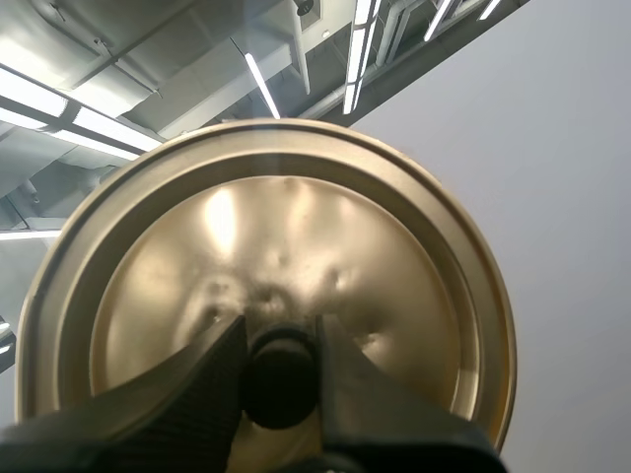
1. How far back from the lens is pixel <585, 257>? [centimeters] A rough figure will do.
41 cm
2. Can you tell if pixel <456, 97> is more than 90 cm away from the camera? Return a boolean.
False
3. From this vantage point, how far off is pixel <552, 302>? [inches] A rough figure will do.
16 in
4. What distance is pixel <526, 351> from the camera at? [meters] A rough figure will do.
0.42 m
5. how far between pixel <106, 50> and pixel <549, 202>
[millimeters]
2357 mm
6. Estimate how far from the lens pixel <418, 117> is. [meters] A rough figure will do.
0.38 m
